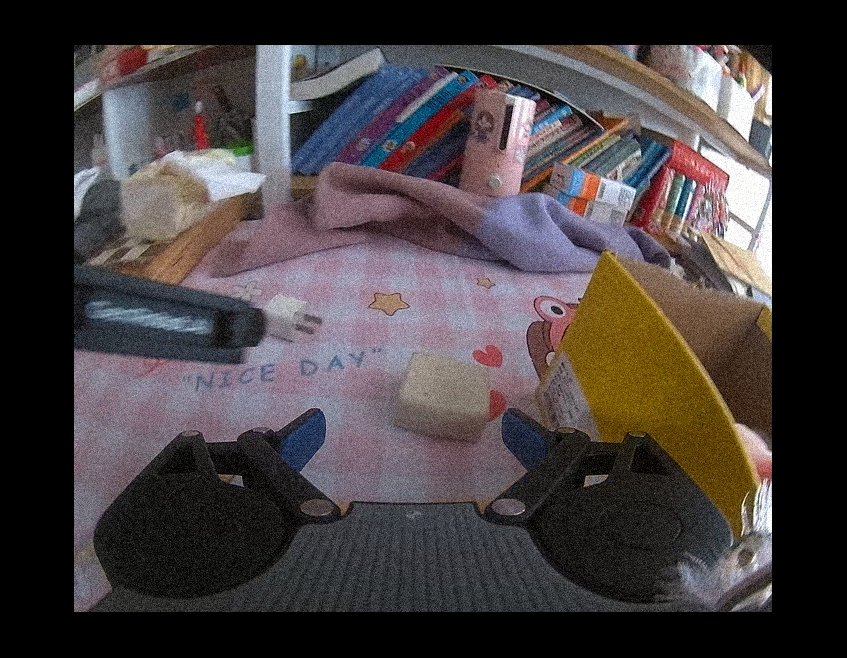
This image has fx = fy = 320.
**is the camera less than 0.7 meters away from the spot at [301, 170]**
Yes

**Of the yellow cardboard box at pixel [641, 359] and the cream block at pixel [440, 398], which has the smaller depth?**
yellow cardboard box

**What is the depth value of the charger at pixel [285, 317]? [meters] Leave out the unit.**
0.231

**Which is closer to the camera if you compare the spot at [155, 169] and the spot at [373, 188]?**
spot at [155, 169]

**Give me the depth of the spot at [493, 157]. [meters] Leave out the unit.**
0.367

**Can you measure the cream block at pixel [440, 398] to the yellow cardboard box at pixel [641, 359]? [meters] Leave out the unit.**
0.110

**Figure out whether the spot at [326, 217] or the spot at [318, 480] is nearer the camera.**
spot at [318, 480]

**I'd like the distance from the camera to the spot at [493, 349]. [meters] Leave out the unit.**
0.260

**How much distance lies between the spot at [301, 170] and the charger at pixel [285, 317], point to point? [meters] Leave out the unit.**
0.344

